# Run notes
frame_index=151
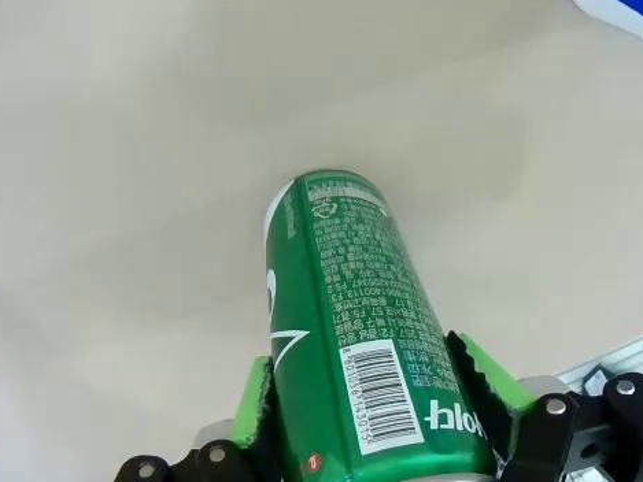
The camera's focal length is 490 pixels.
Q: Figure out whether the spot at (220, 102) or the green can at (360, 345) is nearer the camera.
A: the green can at (360, 345)
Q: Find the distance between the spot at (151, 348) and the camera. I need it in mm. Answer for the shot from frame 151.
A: 252 millimeters
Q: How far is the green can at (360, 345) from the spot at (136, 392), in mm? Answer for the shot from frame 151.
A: 212 millimeters
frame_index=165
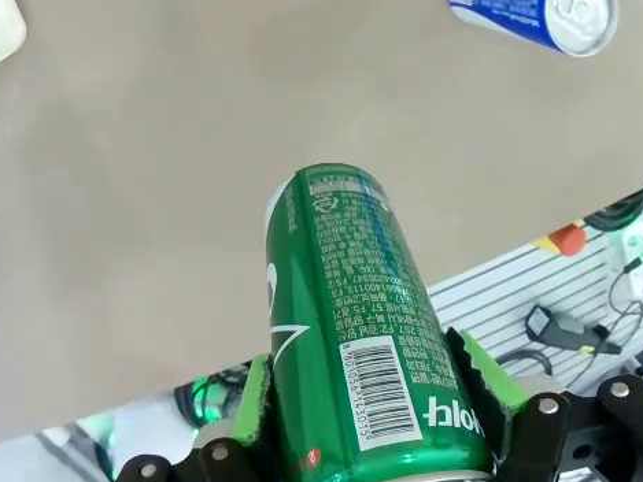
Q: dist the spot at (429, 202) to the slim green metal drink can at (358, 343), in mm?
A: 323 millimeters
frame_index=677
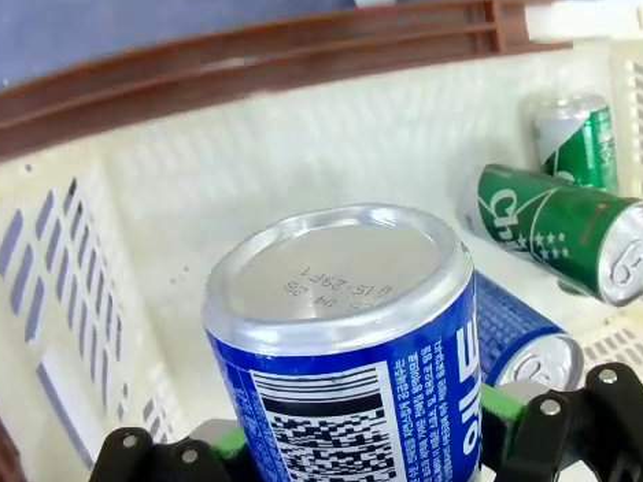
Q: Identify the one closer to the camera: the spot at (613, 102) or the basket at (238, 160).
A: the basket at (238, 160)
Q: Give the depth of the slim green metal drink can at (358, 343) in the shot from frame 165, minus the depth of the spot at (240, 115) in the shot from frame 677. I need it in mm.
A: -157 millimeters
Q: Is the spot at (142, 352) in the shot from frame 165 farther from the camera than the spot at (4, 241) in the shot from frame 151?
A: yes
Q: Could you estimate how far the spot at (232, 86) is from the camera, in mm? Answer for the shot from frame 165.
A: 339 millimeters
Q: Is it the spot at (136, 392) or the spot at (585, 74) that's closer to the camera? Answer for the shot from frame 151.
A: the spot at (585, 74)
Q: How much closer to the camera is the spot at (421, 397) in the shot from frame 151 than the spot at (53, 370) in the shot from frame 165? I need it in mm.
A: 339 millimeters
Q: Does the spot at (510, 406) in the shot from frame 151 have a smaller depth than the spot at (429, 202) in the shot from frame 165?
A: yes
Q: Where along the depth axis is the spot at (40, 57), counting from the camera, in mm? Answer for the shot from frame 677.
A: 969 millimeters
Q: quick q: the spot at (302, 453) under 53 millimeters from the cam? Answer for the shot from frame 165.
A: no
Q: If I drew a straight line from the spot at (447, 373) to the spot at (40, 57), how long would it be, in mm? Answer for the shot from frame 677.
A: 1195 millimeters
